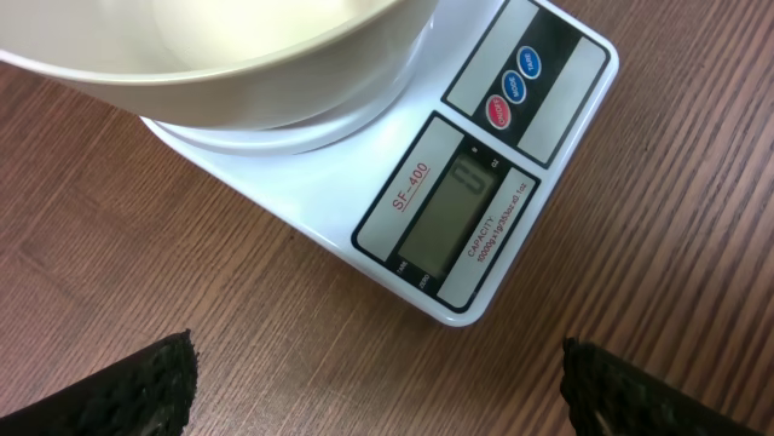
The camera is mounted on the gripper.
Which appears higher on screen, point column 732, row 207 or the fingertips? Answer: point column 732, row 207
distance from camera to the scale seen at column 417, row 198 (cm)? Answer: 16.4
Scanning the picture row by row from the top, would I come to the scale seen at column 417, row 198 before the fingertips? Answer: yes
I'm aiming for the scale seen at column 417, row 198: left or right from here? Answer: right
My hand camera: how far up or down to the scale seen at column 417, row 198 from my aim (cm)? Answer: 0.8 up
